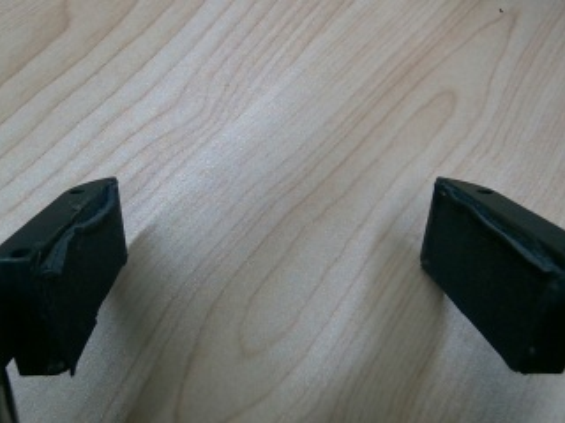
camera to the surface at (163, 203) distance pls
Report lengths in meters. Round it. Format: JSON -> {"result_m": 0.11}
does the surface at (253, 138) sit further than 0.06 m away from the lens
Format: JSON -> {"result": true}
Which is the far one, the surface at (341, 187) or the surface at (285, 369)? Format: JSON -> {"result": "surface at (341, 187)"}
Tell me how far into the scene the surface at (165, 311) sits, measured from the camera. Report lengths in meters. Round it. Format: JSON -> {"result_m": 0.09}
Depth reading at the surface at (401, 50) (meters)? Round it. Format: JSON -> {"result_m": 0.14}
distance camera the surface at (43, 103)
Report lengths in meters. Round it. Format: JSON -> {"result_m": 0.12}
